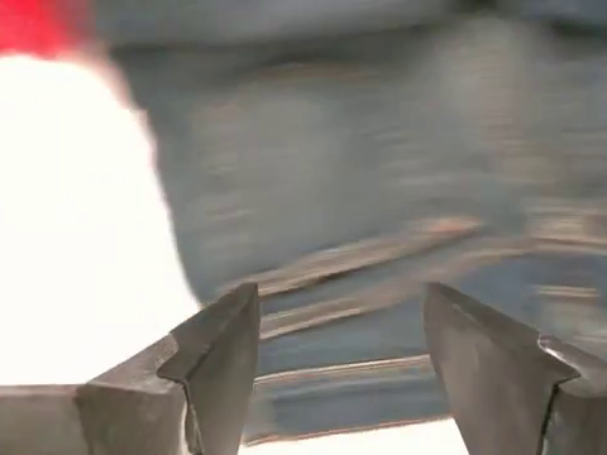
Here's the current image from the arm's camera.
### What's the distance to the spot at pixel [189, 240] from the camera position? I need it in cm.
roughly 29.8 cm

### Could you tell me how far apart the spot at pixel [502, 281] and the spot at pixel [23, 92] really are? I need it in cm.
roughly 41.1 cm

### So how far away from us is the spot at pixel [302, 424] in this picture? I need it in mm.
roughly 257 mm

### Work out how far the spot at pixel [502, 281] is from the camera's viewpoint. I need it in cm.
roughly 25.8 cm

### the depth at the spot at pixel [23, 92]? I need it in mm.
roughly 353 mm

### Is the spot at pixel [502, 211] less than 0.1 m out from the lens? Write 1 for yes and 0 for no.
0

